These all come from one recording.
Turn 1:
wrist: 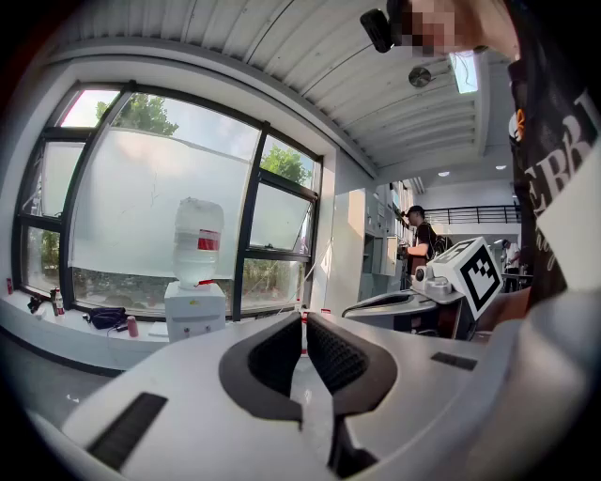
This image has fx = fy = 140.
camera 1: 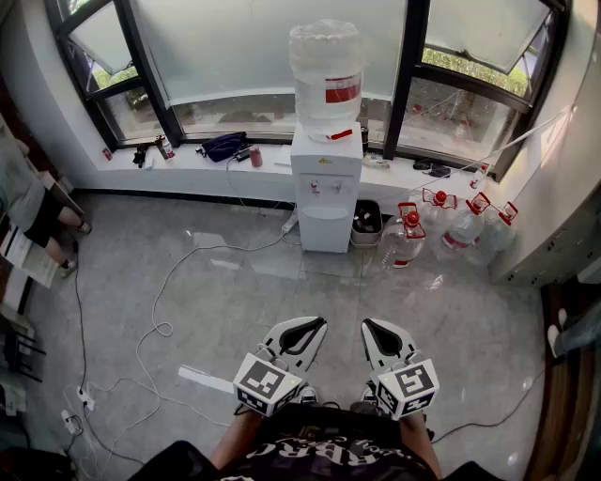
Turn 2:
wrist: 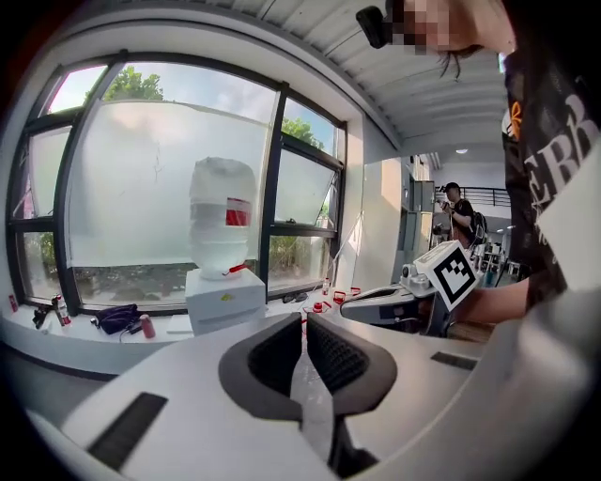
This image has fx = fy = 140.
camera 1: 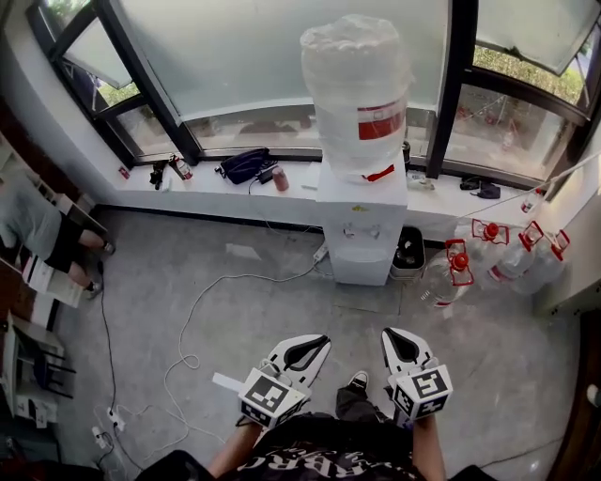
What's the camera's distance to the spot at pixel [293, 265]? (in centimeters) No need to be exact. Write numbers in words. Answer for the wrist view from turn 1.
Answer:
one hundred eighty-four centimetres
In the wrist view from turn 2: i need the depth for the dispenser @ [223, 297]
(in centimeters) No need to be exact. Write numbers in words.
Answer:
forty-six centimetres
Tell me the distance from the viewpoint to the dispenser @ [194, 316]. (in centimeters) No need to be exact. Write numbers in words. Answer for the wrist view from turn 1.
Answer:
fifty-six centimetres
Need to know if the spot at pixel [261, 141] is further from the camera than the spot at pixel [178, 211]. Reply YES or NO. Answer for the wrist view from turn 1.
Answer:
YES
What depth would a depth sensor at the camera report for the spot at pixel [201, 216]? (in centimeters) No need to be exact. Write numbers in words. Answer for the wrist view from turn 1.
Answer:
sixty-three centimetres
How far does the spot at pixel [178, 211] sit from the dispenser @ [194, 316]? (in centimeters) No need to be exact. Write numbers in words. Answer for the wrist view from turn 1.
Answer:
fifty-four centimetres
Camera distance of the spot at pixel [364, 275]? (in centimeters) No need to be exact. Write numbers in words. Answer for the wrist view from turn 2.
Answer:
one hundred forty-four centimetres
